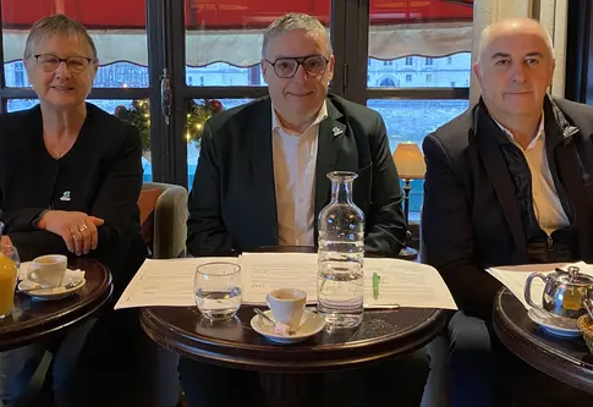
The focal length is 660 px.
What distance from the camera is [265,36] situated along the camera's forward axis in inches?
72.7

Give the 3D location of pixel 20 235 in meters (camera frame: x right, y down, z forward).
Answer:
(-0.74, 0.08, 1.75)

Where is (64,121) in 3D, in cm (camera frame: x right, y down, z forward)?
(-70, -25, 195)

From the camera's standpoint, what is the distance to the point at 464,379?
62.3 inches

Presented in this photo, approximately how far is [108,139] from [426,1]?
2.32 meters

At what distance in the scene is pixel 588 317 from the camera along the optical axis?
119cm

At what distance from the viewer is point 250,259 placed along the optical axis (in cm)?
158

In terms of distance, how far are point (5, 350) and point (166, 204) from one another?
1036mm

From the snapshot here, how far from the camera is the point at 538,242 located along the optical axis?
5.75 ft

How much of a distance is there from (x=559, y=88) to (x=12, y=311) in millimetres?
2278

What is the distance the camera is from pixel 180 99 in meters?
3.73

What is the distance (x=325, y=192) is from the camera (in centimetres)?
183

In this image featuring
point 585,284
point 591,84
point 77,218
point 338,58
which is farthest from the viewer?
point 338,58

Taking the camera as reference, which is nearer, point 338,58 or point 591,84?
point 591,84

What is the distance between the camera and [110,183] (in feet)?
6.27

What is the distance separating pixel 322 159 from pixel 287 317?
0.74 m

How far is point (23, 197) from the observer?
189 centimetres

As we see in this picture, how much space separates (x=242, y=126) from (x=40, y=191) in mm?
613

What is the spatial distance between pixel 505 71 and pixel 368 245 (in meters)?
0.59

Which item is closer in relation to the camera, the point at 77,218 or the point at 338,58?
the point at 77,218

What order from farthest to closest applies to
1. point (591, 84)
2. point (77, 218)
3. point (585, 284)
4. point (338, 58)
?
point (338, 58) → point (591, 84) → point (77, 218) → point (585, 284)

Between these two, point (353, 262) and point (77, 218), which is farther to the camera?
point (77, 218)

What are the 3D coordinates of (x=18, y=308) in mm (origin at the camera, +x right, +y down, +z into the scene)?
(-576, 218, 1363)
